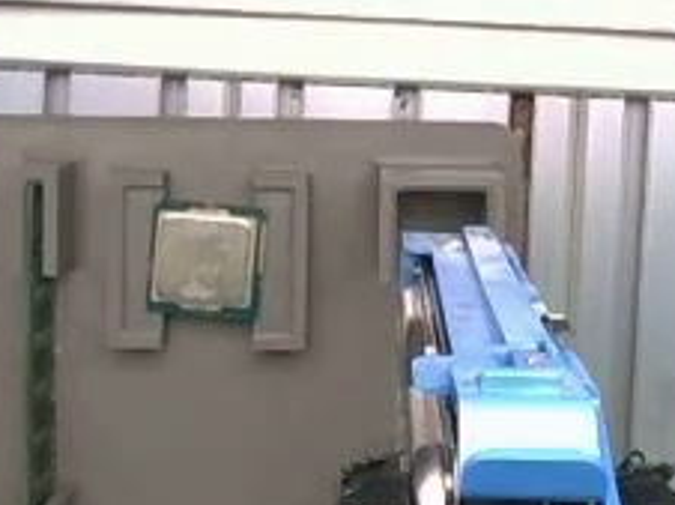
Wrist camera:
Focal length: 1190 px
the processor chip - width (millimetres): 35
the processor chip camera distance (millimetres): 382
